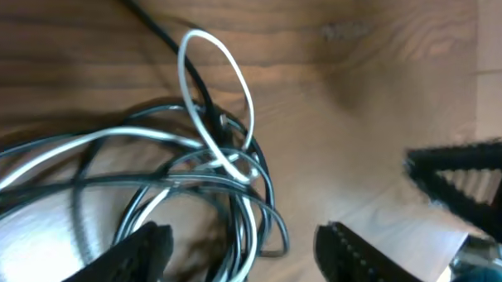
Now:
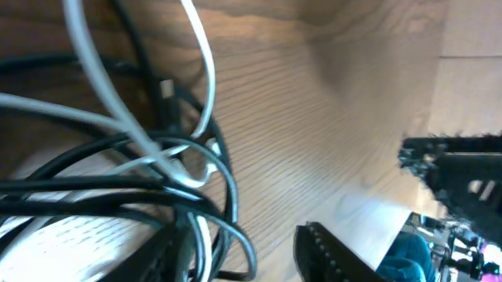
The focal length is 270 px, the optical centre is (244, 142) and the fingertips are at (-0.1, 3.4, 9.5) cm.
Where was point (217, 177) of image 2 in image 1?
[258, 177]
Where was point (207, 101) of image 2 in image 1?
[250, 126]
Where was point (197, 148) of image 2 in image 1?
[245, 157]
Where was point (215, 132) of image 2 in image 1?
[256, 148]
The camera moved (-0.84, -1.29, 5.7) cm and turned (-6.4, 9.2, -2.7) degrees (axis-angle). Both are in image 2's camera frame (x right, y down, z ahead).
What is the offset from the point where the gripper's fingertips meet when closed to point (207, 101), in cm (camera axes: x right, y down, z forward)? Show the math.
In image 1: (250, 126)
Lens distortion: small
With the camera's turn undone = (250, 126) rotated by (6.4, -9.2, 2.7) degrees = (208, 94)
Shift in y = 94 - 101 = -7 px, too small to triangulate
Depth ≈ 14.5 cm
Right of the camera = (x - centre x) * depth / focal length = (207 - 244) * 14.5 / 270 = -2.0 cm
Down from the camera = (y - centre y) * depth / focal length = (101 - 142) * 14.5 / 270 = -2.2 cm
From the fingertips = (right, down, depth) - fingertips = (-2.0, -2.2, 14.5) - (-0.1, 3.4, 9.5) = (-1.9, -5.6, 5.0) cm
Between the fingers? no
